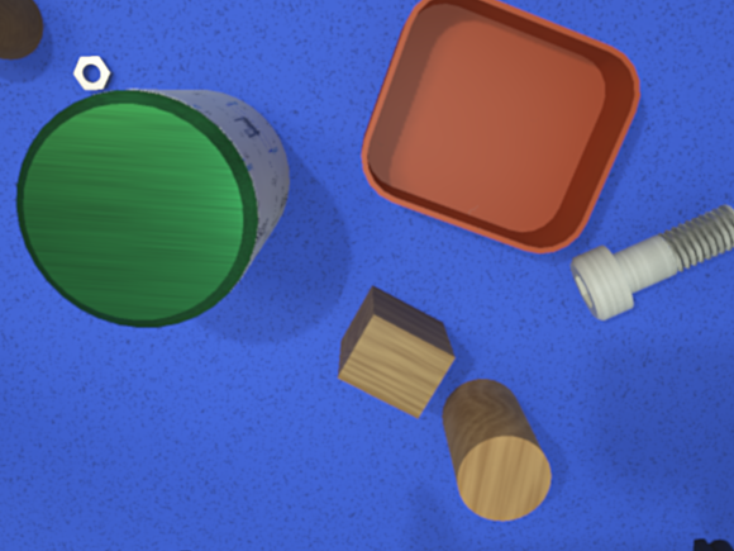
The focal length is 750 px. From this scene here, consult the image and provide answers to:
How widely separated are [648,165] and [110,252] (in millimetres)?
234

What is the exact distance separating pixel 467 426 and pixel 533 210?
0.100 meters

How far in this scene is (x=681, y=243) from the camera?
12.56 inches

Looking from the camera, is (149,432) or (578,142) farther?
(149,432)

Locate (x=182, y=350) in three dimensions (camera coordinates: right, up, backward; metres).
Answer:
(-0.087, -0.035, -0.354)

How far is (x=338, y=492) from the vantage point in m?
0.373

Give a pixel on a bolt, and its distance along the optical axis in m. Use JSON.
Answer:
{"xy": [652, 260], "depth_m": 0.320}

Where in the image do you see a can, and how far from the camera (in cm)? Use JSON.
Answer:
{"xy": [151, 202], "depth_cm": 22.7}

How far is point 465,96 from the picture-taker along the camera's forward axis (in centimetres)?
32.4

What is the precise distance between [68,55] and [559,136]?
0.214 meters

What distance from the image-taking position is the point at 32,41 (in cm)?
31.3

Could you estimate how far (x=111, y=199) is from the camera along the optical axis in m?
0.227

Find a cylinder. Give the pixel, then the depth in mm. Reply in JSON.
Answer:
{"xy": [494, 451], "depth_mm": 300}

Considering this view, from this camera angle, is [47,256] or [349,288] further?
[349,288]

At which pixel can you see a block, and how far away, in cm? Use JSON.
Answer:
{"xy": [395, 352], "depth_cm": 30.4}

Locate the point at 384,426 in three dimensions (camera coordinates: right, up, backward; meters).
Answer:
(0.008, -0.074, -0.364)

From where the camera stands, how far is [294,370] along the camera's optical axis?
14.06 inches

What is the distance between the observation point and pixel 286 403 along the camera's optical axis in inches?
14.22

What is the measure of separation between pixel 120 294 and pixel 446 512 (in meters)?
0.216

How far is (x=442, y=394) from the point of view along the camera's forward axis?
0.360 meters

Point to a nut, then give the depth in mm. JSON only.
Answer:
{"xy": [84, 76], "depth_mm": 320}

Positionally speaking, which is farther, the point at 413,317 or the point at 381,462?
the point at 381,462

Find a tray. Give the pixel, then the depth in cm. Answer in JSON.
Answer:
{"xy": [497, 120], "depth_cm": 32.7}
